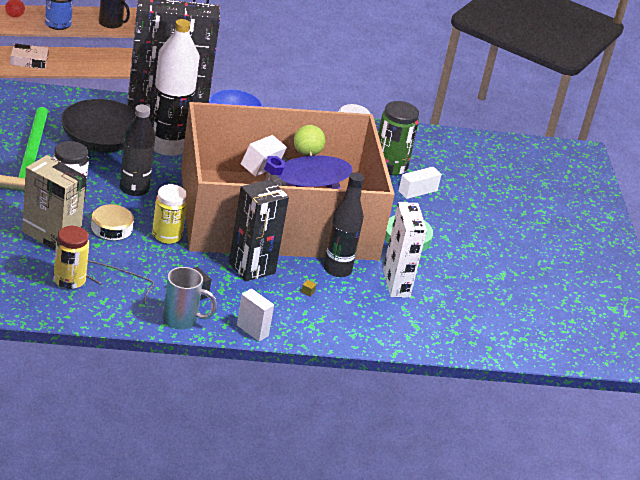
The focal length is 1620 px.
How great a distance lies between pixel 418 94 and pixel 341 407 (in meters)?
1.641

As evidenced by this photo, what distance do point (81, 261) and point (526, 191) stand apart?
3.608ft

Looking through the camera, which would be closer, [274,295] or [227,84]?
[274,295]

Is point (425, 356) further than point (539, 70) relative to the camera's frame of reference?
No

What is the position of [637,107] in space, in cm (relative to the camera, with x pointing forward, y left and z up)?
(566.6, -110.9, 46.3)

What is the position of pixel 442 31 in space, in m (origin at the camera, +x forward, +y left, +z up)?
(5.889, -0.445, 0.757)

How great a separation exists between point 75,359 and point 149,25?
3.405 feet

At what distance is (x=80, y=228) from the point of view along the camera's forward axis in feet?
10.269

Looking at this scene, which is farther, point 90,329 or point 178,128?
point 178,128

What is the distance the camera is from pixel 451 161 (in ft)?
12.281

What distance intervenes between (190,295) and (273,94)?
236.4cm

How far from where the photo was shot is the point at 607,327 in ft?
10.927

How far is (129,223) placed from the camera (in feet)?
10.837

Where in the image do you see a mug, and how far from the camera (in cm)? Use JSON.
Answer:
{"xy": [185, 298], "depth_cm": 306.8}

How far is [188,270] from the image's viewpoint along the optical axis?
310.9 cm

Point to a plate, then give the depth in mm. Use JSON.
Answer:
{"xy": [315, 171], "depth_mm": 3420}

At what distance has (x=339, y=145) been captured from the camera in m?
3.559

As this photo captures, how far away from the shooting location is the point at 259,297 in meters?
3.102

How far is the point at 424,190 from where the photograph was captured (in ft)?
11.840
